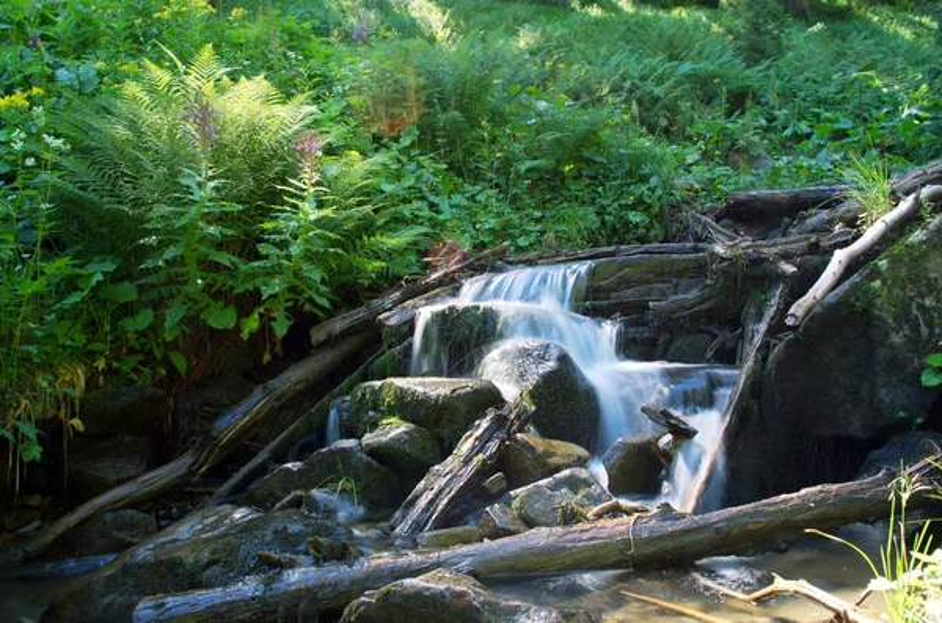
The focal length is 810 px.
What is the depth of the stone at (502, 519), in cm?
446.1
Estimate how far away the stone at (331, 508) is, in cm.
528.9
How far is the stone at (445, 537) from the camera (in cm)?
446.9
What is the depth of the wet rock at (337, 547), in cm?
400.8
